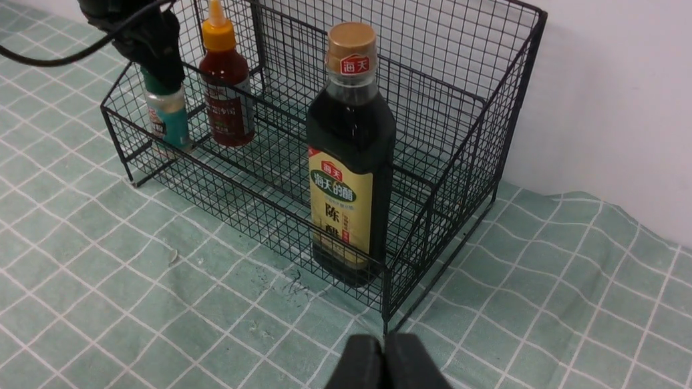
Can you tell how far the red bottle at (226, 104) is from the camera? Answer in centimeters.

68.4 cm.

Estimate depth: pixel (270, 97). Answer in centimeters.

About 83.7 cm.

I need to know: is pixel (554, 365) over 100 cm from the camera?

Nope.

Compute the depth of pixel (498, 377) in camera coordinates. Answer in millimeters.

It's about 543 mm away.

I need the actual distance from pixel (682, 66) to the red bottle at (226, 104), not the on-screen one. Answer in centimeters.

Just about 45.5 cm.

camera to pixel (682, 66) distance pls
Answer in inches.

Its depth is about 21.2 in.

